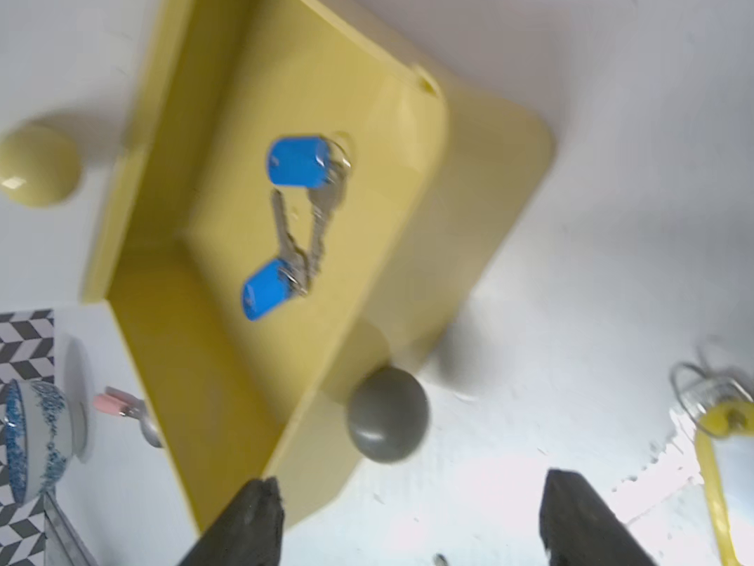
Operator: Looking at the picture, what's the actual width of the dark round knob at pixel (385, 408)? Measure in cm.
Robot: 2.5 centimeters
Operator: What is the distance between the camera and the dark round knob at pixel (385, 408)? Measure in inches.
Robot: 5.4 inches
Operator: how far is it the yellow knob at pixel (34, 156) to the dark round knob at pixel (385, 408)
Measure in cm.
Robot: 14.0 centimeters
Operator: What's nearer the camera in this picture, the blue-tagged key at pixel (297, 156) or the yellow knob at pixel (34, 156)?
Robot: The yellow knob
